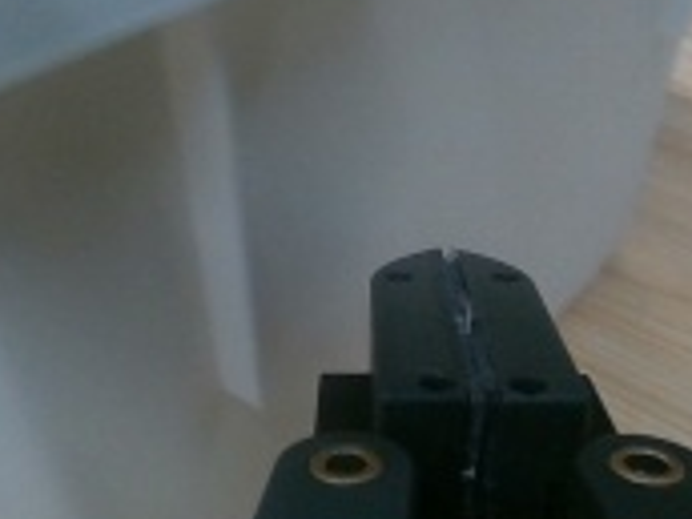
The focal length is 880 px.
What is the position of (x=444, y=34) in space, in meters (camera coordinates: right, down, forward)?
(0.010, -0.023, 0.092)

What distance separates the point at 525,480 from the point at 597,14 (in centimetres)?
7.4

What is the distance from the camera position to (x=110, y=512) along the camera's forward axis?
0.301ft

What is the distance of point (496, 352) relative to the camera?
8.4cm

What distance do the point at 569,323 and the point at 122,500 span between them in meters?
0.126

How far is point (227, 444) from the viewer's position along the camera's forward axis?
0.099 m

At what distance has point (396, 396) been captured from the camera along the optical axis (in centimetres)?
7.7

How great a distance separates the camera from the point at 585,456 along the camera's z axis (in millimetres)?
73

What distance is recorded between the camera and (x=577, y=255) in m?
0.182

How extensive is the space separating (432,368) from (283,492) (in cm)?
2.0

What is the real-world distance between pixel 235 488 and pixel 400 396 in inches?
1.60

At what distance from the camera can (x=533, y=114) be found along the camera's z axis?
12.4 centimetres

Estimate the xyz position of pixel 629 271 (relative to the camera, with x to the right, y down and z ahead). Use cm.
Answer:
(6.7, 0.3, 20.6)

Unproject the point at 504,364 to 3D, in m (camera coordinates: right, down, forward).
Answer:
(0.015, 0.010, 0.082)

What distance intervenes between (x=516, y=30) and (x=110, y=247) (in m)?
0.055

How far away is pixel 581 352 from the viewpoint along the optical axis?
7.40 inches

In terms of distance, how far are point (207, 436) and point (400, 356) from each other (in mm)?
26

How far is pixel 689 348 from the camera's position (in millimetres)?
188
